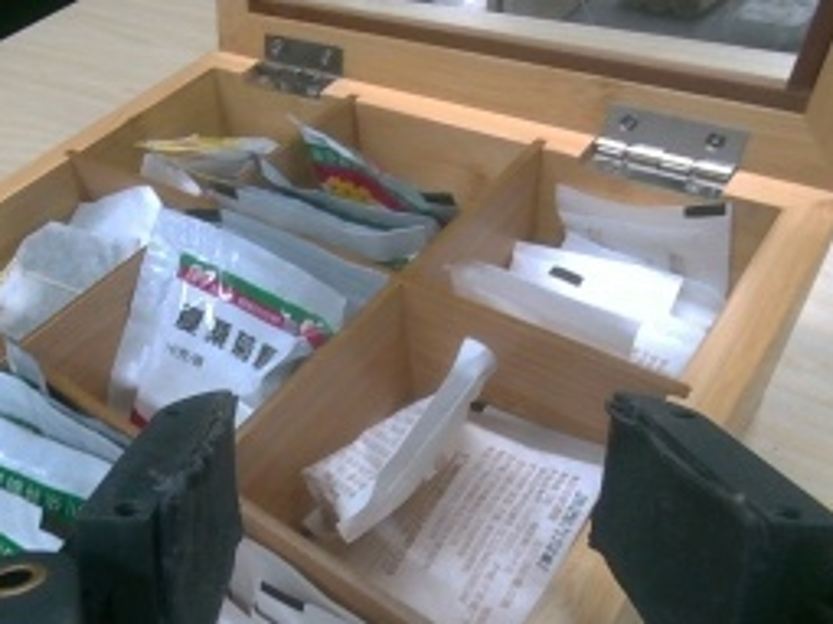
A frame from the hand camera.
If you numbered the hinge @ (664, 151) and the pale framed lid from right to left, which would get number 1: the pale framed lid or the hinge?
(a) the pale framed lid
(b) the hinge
a
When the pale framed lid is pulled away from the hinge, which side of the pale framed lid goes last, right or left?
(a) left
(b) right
a
